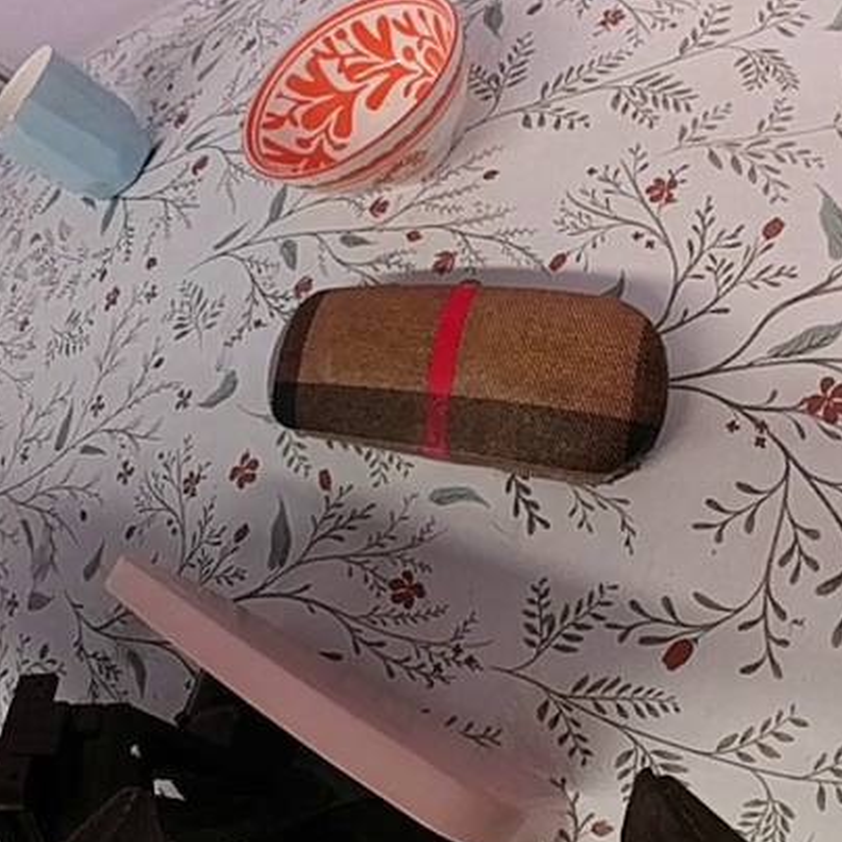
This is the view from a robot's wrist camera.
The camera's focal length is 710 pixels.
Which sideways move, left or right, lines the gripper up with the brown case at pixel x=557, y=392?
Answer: right
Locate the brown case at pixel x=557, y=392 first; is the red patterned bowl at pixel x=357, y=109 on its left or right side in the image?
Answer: left
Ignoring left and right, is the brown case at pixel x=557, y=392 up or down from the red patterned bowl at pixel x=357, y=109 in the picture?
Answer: down
